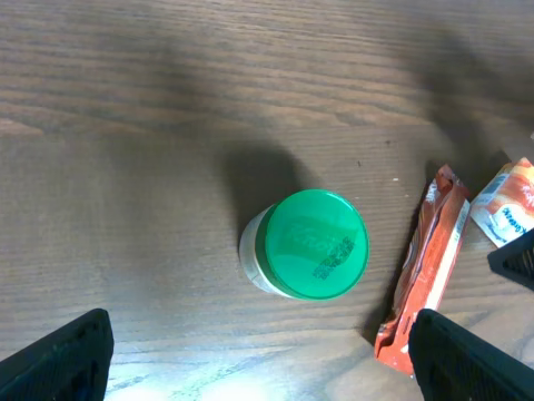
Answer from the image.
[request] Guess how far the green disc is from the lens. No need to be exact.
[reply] Somewhere near 0.21 meters.
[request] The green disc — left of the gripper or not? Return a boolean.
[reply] false
